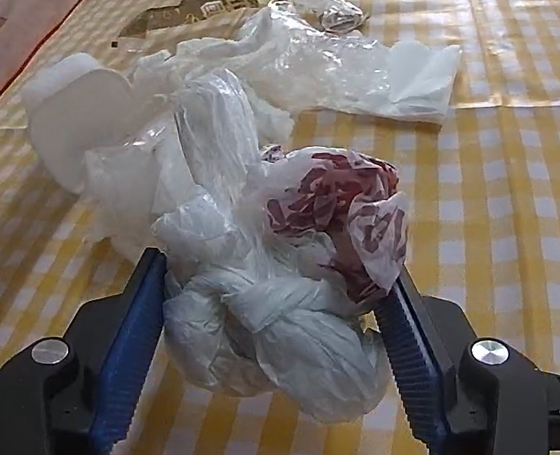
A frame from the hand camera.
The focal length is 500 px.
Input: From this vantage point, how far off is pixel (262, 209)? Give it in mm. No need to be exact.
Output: 108 mm
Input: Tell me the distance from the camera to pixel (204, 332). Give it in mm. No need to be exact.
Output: 103 mm
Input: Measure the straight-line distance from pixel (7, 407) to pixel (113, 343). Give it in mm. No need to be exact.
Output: 24 mm
